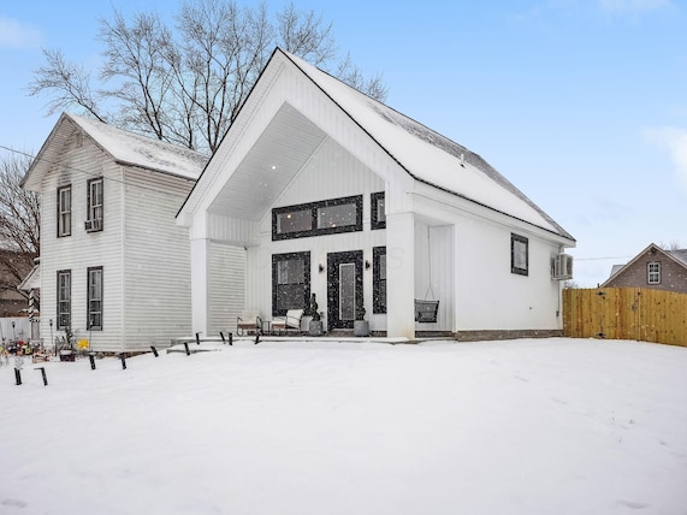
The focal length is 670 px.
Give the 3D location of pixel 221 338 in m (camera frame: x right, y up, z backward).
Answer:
(-2.89, -1.93, -15.78)

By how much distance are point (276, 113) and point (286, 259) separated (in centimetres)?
414

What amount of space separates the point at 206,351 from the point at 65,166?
1056 centimetres

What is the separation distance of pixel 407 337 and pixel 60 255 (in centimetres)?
1333

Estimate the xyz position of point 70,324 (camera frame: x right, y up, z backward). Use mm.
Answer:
(-8633, -2112, -20889)

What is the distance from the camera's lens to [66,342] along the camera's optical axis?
2045 cm

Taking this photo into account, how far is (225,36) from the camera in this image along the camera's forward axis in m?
32.4

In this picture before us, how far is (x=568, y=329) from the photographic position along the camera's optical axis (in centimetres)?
2257

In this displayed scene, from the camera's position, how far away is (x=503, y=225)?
17875 millimetres

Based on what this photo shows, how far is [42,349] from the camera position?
71.0 ft

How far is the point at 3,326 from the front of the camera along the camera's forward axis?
1091 inches

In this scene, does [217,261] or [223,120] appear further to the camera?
[223,120]

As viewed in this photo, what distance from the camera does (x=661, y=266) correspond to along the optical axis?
39.0 metres

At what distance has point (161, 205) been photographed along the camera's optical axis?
20541mm

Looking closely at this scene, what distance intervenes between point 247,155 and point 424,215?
15.2ft

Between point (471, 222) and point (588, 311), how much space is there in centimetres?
814

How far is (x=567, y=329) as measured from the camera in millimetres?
22596

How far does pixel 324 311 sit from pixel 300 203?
9.54ft

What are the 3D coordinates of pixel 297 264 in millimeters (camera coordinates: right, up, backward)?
(-1209, -175, -17616)

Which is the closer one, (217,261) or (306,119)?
(306,119)

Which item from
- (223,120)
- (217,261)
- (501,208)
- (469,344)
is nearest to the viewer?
(469,344)

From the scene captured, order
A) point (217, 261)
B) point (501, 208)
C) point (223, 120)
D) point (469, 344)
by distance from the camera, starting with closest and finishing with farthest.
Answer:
1. point (469, 344)
2. point (501, 208)
3. point (217, 261)
4. point (223, 120)

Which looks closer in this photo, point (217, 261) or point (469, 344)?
point (469, 344)
